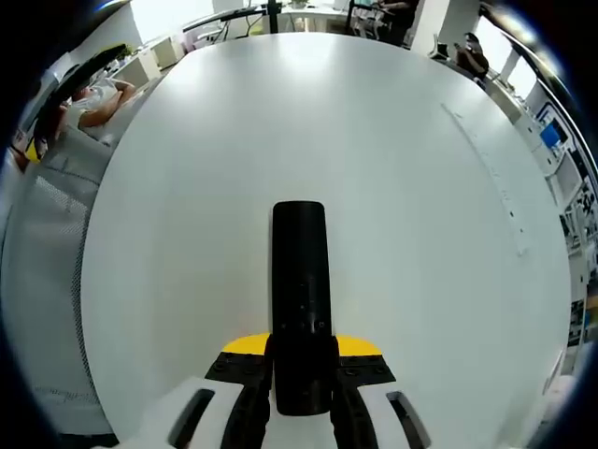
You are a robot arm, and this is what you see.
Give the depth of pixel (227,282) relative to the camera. 137 millimeters
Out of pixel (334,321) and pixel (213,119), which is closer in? Pixel (334,321)
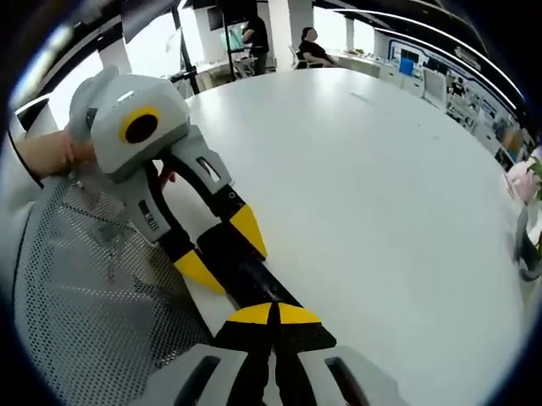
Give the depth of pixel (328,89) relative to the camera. 443 millimeters
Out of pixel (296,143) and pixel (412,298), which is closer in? Pixel (412,298)
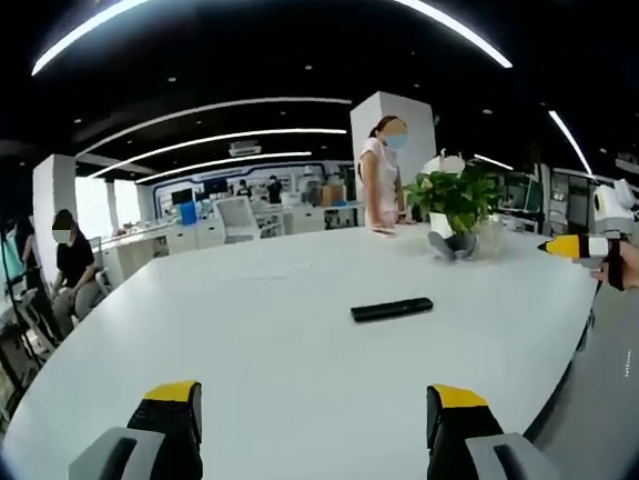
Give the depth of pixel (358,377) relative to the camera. 240 millimeters
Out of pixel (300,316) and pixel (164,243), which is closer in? Pixel (300,316)
